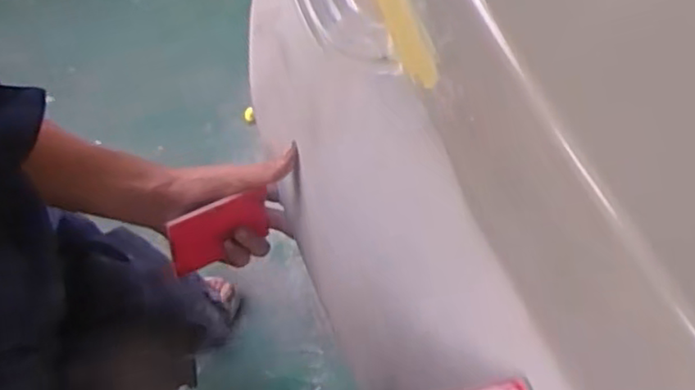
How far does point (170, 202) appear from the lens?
1.829 ft

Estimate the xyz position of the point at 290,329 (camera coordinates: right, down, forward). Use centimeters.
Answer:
(-12.6, 29.8, 145.2)

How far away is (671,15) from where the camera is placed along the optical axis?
559 millimetres

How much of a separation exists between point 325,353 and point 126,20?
978 millimetres

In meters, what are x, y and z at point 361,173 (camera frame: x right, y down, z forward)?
(0.011, -0.018, 0.533)

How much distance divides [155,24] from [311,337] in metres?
0.882

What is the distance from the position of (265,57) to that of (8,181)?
32.7cm

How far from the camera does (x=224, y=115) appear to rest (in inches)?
62.86

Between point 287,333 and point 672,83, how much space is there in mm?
1049

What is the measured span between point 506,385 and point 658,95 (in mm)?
318

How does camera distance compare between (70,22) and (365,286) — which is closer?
(365,286)

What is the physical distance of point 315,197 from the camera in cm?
58.9

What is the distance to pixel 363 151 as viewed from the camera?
0.523 metres

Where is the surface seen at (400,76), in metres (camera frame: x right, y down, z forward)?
(0.037, -0.083, 0.461)

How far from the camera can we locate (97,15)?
1.690 m

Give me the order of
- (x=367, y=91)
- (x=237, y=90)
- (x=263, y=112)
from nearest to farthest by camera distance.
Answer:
(x=367, y=91) → (x=263, y=112) → (x=237, y=90)

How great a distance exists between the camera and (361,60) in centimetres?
49.9

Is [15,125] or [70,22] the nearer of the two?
[15,125]

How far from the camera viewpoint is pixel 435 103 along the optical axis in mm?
414

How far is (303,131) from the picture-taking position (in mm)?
577

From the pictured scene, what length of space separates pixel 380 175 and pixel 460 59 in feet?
0.530

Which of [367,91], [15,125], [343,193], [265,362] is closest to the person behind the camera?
[15,125]

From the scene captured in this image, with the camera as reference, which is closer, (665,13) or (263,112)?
(665,13)
